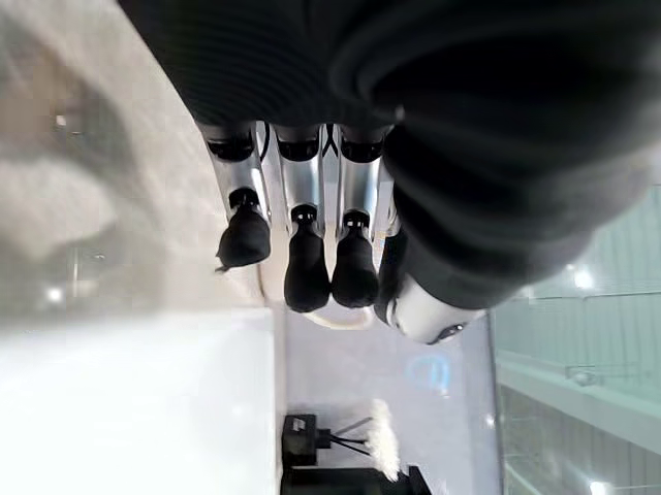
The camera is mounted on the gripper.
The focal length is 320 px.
Pixel (545,278) appears at a camera distance of 2.7 inches.
Pixel (182,249) appears at a camera distance of 7.2 inches.
Pixel (113,184) appears at a camera distance of 5.1 inches.
Pixel (283,135) appears at a camera distance of 4.6 inches.
Pixel (288,125) appears at a camera distance of 3.3 inches.
